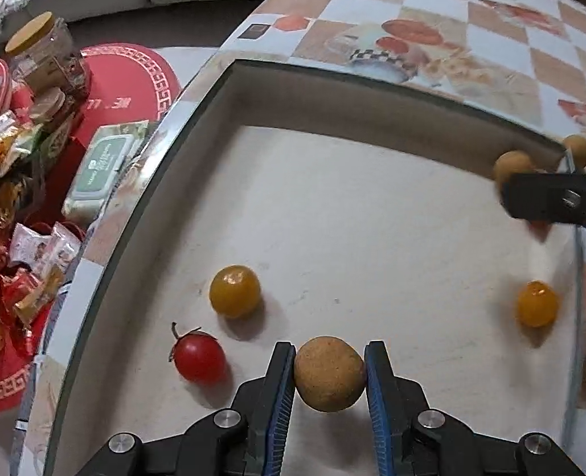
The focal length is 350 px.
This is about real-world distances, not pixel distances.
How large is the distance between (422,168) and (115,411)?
0.212 m

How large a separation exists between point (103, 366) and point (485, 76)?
1.055ft

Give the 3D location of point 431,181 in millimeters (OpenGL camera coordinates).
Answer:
(78, 33, -187)

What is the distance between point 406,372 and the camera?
142mm

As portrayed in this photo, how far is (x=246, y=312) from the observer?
0.150 metres

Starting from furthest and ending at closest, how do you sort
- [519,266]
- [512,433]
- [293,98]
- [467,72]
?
[467,72] > [293,98] > [519,266] > [512,433]

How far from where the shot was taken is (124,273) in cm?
15.3

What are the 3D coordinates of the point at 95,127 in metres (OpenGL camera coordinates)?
(-0.341, 0.191, -0.515)

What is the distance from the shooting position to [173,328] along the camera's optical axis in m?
0.160

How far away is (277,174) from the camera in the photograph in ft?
0.639

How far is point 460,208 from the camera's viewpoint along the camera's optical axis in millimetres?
178

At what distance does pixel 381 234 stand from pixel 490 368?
0.283ft

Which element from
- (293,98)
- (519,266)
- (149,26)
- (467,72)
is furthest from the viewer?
(149,26)

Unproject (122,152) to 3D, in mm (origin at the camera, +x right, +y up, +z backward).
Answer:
(-216, 109, -398)

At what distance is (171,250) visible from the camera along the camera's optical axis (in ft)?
0.588

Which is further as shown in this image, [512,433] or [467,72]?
[467,72]

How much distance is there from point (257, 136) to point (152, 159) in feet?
0.232

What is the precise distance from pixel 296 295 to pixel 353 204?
5.7 cm

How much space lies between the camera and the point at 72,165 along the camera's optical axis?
1.383ft

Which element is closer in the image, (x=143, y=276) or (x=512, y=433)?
(x=512, y=433)

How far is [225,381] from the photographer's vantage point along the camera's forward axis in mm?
146

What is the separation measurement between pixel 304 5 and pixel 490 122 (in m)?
0.219

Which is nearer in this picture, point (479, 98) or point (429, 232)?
point (429, 232)
